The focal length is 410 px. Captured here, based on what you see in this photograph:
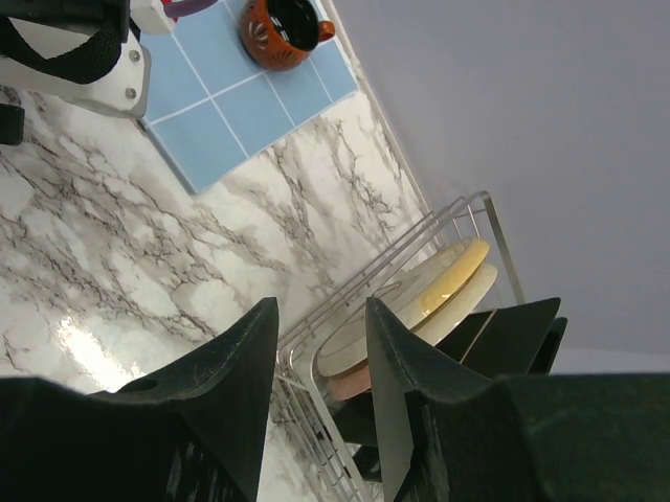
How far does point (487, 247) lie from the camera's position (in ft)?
1.217

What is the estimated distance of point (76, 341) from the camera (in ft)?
1.032

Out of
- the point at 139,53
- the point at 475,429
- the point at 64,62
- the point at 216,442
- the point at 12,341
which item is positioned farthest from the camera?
the point at 12,341

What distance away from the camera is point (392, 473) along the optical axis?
8.6 centimetres

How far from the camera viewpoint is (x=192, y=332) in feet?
1.244

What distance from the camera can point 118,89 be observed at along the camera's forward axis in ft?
0.701

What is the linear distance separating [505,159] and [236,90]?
361mm

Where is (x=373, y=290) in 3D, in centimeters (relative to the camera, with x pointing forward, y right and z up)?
(55.3, 4.7, -5.0)

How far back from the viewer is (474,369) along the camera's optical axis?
35.0 cm

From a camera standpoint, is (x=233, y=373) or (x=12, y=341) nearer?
(x=233, y=373)

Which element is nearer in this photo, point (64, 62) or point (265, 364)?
point (265, 364)

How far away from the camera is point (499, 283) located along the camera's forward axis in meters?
0.649

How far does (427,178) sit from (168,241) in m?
0.420

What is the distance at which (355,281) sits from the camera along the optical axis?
533 millimetres

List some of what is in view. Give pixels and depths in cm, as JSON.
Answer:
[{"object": "cream-yellow plate", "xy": [450, 288], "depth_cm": 32.4}]

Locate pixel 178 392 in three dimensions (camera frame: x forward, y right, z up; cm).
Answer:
(7.0, -2.7, -2.4)

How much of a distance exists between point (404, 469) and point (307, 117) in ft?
1.589

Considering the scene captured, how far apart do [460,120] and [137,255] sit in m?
0.440
